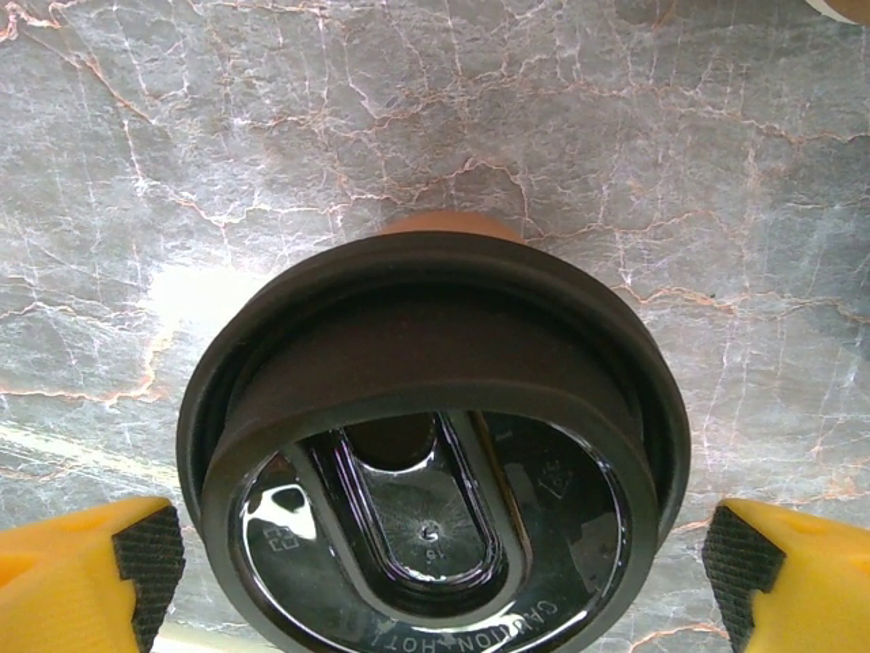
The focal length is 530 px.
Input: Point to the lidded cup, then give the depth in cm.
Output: (x=435, y=449), 7.7 centimetres
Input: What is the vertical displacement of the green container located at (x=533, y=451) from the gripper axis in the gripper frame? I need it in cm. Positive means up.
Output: green container not visible
